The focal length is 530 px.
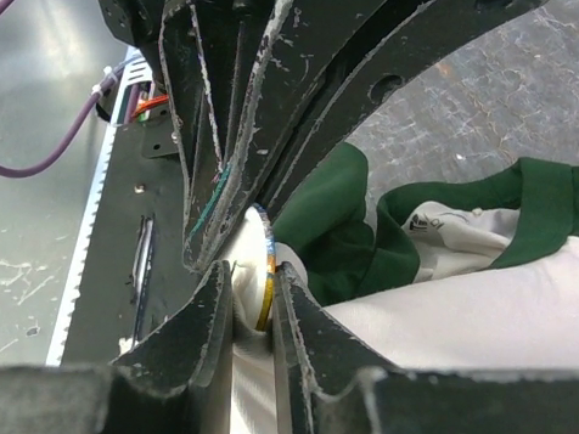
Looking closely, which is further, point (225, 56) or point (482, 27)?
point (225, 56)

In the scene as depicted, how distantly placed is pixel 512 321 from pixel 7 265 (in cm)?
36.9

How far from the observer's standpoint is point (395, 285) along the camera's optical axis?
30.4 cm

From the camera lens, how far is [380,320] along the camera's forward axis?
284 mm

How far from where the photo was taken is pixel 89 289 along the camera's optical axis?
1.236 feet

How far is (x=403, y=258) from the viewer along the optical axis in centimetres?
30.3

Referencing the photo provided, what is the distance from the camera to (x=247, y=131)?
132 millimetres

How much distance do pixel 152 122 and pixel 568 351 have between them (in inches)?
13.83

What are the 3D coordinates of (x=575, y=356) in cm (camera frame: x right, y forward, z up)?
(13.9, 26.4, -6.8)

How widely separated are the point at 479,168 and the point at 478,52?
112 millimetres

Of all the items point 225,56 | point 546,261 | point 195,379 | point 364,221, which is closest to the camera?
point 195,379

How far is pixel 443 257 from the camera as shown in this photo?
0.996 feet

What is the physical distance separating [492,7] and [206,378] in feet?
0.312

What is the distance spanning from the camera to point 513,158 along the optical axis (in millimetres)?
350

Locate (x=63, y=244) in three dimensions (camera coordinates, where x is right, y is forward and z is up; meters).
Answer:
(-0.180, 0.409, -0.022)

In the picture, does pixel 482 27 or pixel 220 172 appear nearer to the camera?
pixel 482 27

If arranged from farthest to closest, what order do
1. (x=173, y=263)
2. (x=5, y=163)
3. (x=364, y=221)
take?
(x=5, y=163), (x=173, y=263), (x=364, y=221)

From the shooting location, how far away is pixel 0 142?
509 mm

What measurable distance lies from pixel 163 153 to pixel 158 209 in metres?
0.054

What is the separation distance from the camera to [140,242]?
38.4 cm

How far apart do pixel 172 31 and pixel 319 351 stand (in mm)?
118

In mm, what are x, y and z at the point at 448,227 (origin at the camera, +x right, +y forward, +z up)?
(90, 306, -6)

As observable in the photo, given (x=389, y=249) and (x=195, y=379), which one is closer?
(x=195, y=379)
